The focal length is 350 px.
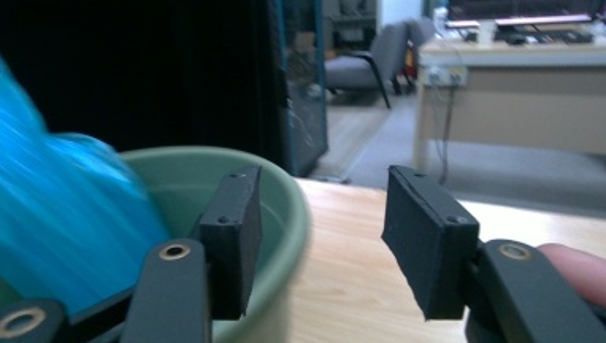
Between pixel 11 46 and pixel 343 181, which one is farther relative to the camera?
pixel 343 181

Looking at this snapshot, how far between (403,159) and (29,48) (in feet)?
6.55

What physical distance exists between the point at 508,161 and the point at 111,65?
2252 millimetres

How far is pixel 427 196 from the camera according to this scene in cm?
9.3

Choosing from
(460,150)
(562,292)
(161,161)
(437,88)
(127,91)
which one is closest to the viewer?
(562,292)

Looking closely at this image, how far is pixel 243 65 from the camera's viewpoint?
1.45 meters

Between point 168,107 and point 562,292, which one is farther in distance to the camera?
point 168,107

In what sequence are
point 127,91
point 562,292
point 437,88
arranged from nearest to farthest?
point 562,292 → point 127,91 → point 437,88

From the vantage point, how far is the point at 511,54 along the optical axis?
54.36 inches

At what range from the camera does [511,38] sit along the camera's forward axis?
4.816ft

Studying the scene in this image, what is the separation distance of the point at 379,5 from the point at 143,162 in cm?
527.5

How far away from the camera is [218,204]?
87mm

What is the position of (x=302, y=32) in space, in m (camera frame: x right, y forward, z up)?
(-0.005, 1.765, 0.711)

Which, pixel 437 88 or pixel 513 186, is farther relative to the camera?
pixel 513 186

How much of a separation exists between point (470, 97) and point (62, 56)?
1568 mm

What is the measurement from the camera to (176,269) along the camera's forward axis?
6.8cm

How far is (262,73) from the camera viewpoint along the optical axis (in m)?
1.49

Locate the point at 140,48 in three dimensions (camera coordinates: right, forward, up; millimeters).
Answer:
(-633, 1322, 479)

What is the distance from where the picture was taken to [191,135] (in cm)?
153.3

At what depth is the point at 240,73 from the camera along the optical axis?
1470mm

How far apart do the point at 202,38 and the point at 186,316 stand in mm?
1572

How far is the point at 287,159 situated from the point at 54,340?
1.73 metres

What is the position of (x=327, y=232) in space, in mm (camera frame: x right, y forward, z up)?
(35, 497, -88)
